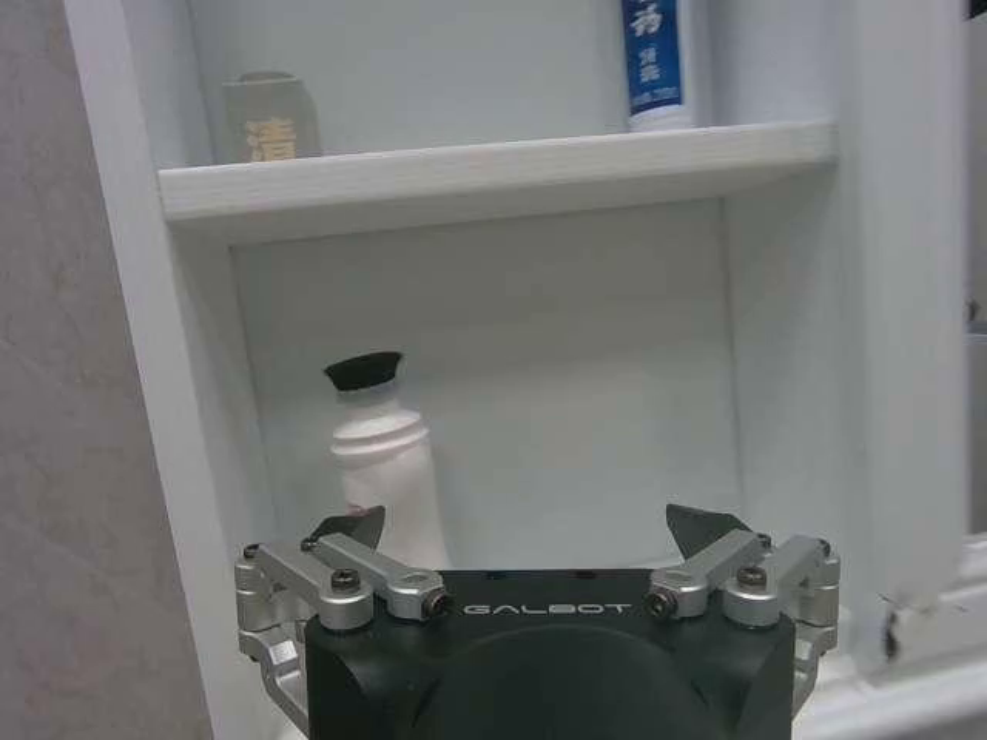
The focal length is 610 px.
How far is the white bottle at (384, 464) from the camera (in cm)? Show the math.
Physical span ≈ 3.7 cm
Opposite edges: (341, 471), (431, 457)
Span in pixels = √((431 − 341)² + (471 − 457)²) = 91 px
Distance from the camera = focal length × physical span ÷ span in pixels = 610 × 3.7 ÷ 91 = 24.8 cm
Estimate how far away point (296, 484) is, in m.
0.320
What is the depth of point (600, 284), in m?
0.339
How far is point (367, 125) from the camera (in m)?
0.303
